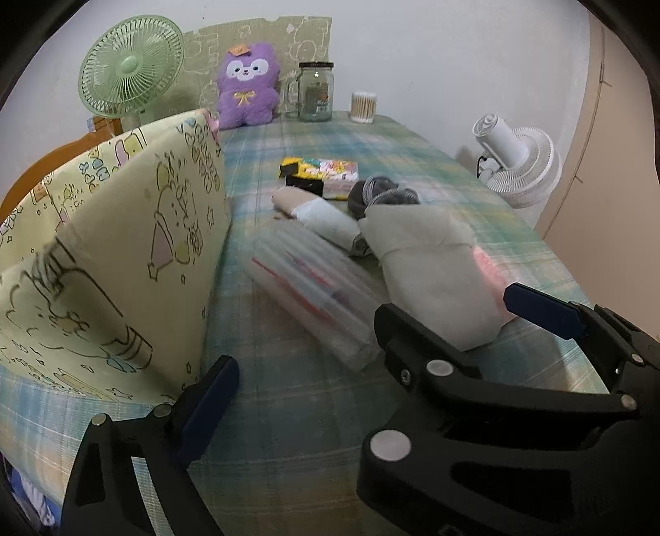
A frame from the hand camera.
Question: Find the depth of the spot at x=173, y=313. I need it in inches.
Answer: 3.5 inches

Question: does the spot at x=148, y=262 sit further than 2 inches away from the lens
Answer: yes

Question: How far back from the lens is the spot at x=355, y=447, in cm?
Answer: 9.8 centimetres

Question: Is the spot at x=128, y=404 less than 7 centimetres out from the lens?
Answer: no

